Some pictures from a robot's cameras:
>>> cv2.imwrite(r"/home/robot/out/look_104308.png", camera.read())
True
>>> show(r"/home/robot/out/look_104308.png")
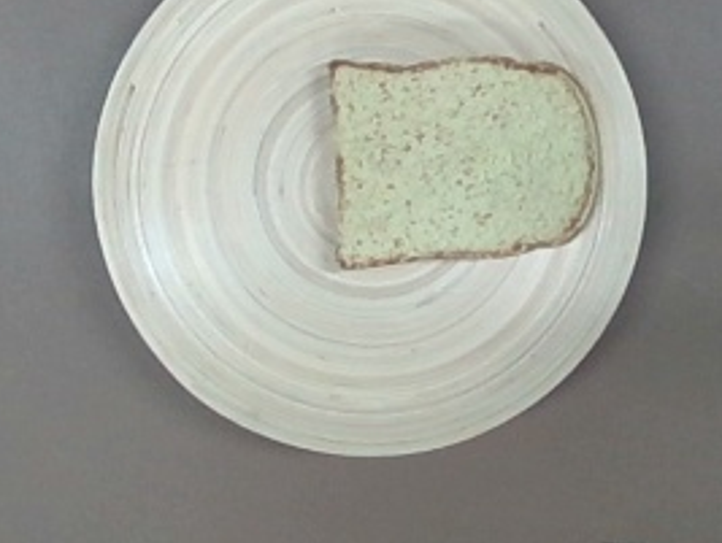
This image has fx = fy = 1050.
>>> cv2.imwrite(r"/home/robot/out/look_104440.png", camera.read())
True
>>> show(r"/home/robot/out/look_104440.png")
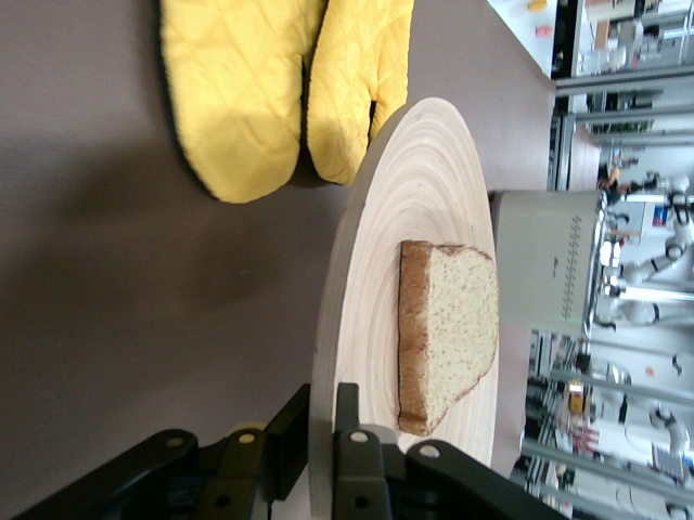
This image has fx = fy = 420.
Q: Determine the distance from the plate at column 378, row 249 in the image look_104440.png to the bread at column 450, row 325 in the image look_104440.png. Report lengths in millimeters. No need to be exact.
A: Close to 87 millimeters.
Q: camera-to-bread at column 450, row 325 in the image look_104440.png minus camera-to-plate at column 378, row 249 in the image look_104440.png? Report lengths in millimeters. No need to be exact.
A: 54 millimeters farther.
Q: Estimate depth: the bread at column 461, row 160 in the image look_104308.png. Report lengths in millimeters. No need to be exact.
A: That's 573 millimeters.
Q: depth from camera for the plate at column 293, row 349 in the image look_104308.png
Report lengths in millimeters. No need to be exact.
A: The depth is 600 millimeters.
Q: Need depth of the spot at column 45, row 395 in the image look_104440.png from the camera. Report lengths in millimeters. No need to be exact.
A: Approximately 175 millimeters.
